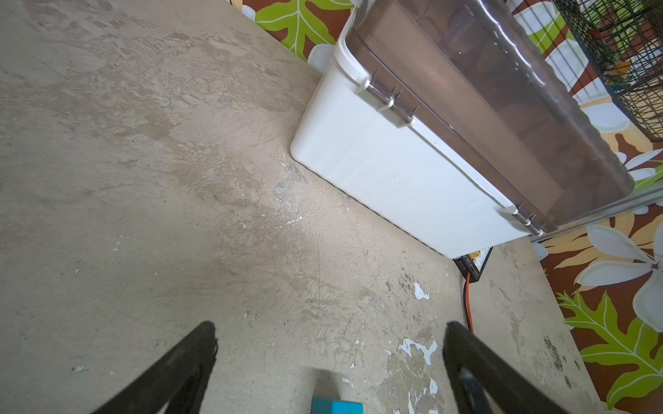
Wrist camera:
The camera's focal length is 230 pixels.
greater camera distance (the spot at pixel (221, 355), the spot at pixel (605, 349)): The spot at pixel (605, 349)
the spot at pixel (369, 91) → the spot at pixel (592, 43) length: 13.0 in
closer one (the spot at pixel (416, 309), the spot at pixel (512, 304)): The spot at pixel (416, 309)
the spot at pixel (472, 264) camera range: 15.7 in
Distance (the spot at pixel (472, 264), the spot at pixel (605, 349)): 19.4 in
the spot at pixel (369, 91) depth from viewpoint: 7.5 in
